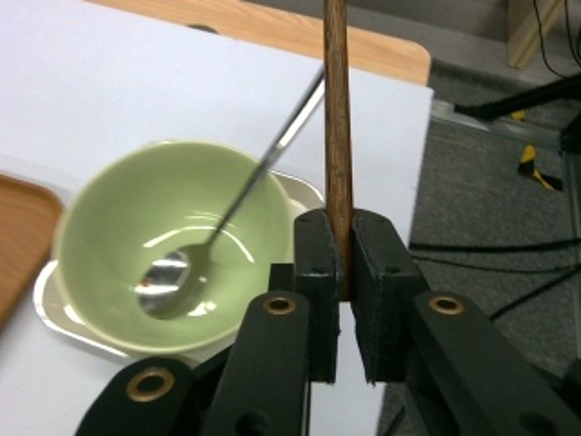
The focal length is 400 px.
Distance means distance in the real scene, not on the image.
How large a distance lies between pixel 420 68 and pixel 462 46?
1.188 meters

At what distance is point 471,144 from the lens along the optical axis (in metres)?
1.161

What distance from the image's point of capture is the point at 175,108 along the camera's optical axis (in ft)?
1.113

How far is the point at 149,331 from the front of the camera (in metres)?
0.221

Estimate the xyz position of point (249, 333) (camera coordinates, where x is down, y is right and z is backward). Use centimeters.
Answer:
(1.9, -0.7, -6.5)

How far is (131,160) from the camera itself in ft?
0.744

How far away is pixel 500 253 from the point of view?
0.983 metres

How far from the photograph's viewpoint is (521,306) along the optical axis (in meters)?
0.916

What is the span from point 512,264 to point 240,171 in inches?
37.42

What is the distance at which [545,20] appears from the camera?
1.213 metres

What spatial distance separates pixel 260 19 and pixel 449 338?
455 mm

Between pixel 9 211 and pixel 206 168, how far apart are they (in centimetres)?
14.9

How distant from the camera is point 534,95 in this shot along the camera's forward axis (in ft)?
3.526

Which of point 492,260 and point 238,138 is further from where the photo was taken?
point 492,260

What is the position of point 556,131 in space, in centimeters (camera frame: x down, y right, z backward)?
(-26.6, 82.2, -118.0)

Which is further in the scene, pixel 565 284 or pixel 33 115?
pixel 565 284

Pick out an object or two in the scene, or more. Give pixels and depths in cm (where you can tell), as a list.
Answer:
- pale green bowl (115, 224): 23.3 cm
- brown wooden chopstick (338, 128)
- small metal dish (57, 313): 23.7 cm
- metal spoon (164, 278): 23.3 cm

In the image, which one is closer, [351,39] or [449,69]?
[351,39]
